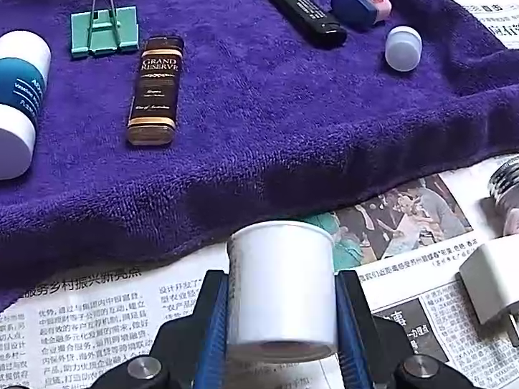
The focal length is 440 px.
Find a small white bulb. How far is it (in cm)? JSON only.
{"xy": [403, 48], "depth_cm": 24.9}
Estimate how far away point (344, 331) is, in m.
0.10
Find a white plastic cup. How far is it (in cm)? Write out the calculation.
Pixel: (282, 284)
Edge pixels: (229, 292), (335, 292)
Size in the image = 335 - 229 = 106 px
Actual size ≈ 2.6 cm
Distance = focal length · actual size / size in the image = 440 · 2.6 / 106 = 10.8 cm
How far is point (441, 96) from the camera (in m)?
0.25
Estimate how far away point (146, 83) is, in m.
0.21
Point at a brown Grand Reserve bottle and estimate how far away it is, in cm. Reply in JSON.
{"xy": [154, 90], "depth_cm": 20.8}
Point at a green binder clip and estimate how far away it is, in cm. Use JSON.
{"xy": [104, 29], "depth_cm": 23.6}
